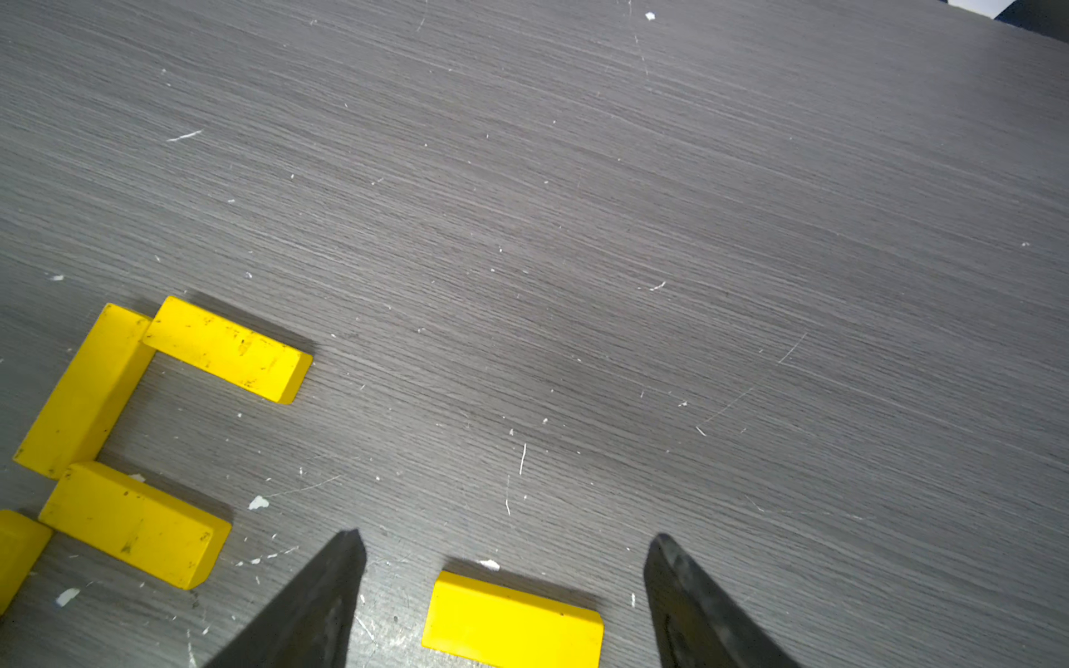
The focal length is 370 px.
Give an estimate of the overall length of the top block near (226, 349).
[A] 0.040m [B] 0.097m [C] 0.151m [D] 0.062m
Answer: B
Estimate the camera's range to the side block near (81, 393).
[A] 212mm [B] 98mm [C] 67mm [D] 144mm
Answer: A
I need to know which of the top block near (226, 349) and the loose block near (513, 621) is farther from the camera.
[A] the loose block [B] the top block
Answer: B
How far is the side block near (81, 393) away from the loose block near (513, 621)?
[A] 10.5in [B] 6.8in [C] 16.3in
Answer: A
